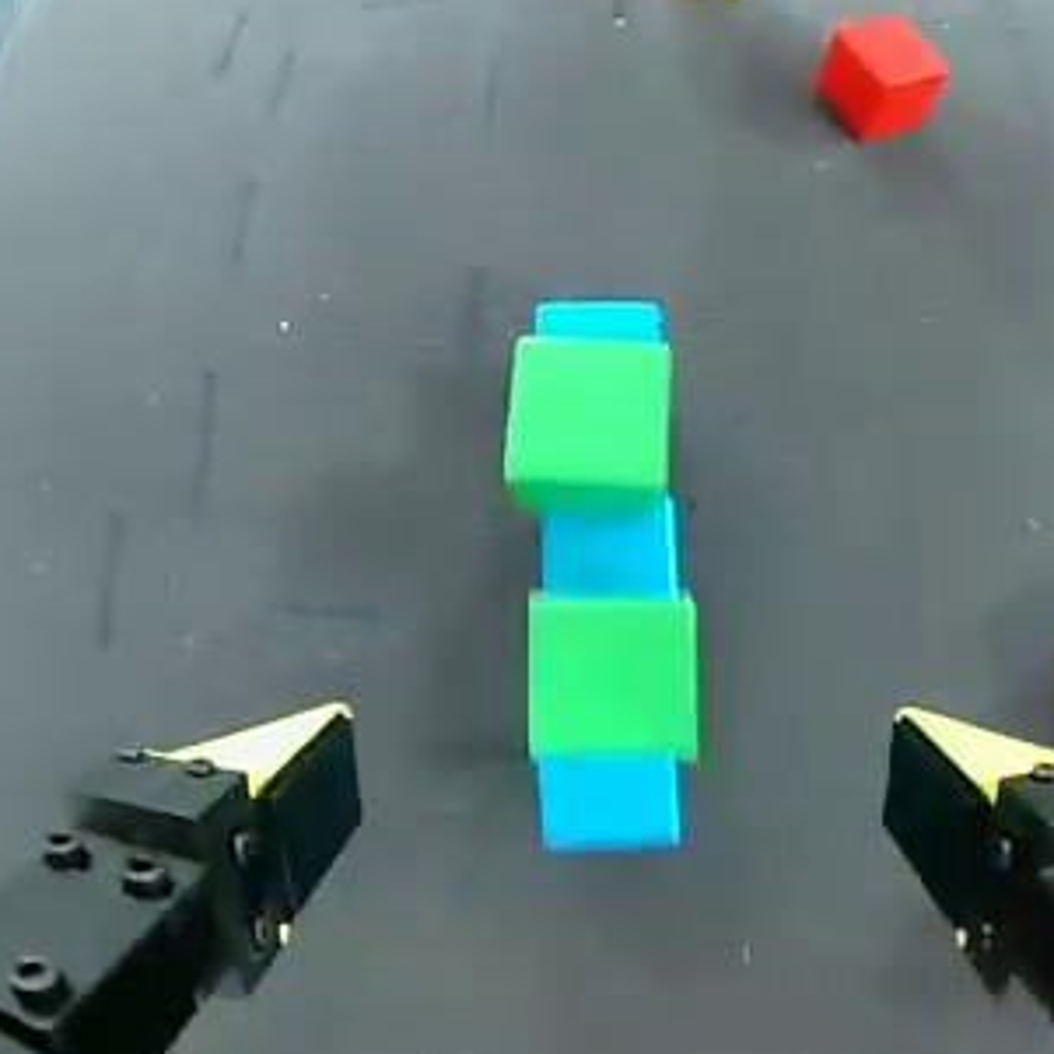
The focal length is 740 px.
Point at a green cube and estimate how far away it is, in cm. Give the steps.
Location: (611, 660)
Edges: (530, 677), (695, 677)
Size in the image = 695 - 530 = 165 px
Physical size ≈ 3.0 cm
Distance = focal length * physical size / size in the image = 740 * 3.0 / 165 = 13.5 cm
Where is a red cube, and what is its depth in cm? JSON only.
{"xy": [884, 75], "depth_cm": 20.5}
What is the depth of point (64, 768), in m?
0.171
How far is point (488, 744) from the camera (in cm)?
18.1
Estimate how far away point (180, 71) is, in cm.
24.3
